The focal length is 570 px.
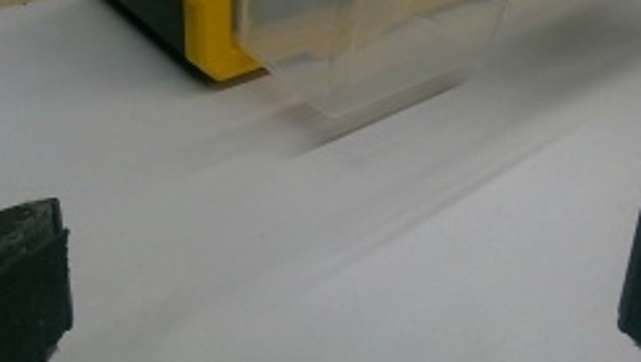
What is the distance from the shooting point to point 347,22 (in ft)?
0.728

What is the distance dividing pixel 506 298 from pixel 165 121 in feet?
0.580

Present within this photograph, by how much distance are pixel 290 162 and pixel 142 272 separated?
0.088 metres

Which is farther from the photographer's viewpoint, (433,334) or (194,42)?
(194,42)

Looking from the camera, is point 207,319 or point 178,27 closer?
point 207,319

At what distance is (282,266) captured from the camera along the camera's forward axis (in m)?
0.218

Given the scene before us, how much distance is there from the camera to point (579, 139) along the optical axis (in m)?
0.304

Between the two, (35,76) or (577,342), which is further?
(35,76)

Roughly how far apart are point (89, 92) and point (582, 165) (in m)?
0.254

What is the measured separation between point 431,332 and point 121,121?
0.177 metres

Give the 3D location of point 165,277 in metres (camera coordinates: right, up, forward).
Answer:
(-0.058, -0.036, 0.208)

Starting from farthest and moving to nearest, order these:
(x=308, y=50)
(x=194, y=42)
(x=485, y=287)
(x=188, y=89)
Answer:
(x=188, y=89) → (x=194, y=42) → (x=308, y=50) → (x=485, y=287)

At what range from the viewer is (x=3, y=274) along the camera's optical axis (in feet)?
0.223

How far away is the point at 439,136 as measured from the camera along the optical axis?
0.293 metres

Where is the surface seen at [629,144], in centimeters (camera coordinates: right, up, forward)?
(16.3, 1.9, 30.5)

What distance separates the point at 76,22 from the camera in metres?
0.345

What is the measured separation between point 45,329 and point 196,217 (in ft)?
0.511

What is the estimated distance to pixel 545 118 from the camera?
31.5 centimetres

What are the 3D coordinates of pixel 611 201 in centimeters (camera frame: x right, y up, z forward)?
(13.4, -1.0, 26.8)

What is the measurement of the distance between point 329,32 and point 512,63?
0.571ft

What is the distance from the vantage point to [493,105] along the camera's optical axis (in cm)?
32.1

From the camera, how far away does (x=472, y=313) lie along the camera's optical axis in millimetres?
210

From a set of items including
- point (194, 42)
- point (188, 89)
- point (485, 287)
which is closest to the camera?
point (485, 287)
